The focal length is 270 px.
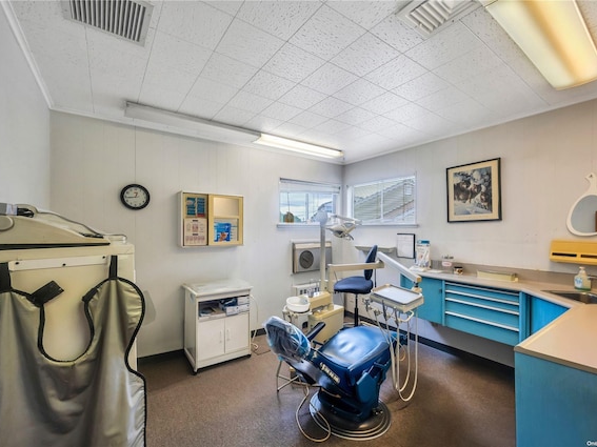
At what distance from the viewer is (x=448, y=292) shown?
297 centimetres

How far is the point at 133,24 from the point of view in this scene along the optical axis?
4.81ft

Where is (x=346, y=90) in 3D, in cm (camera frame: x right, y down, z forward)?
(40, -111, 224)

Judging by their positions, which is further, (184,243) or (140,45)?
(184,243)

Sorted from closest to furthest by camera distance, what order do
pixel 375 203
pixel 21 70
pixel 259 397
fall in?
pixel 21 70, pixel 259 397, pixel 375 203

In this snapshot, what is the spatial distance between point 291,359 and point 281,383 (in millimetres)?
913

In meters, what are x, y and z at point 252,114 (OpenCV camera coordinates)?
(-0.49, -1.13, 2.71)

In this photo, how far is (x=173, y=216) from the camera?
3.06 metres

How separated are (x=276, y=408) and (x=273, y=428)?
8.7 inches

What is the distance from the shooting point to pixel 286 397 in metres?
2.41

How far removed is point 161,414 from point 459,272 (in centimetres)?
332

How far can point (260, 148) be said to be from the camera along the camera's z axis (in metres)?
3.71

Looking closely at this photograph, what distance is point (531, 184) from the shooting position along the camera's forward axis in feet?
9.13

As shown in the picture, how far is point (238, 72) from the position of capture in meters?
1.96

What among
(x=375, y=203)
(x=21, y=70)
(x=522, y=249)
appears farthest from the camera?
(x=375, y=203)

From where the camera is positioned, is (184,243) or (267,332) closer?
(267,332)

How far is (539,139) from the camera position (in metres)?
2.73

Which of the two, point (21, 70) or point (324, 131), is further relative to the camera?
point (324, 131)

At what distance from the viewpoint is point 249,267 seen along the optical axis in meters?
3.62

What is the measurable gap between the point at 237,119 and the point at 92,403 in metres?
2.61

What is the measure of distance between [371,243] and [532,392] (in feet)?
9.90

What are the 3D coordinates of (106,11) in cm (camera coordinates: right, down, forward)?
(-103, -114, 137)

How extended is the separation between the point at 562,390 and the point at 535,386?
3.7 inches
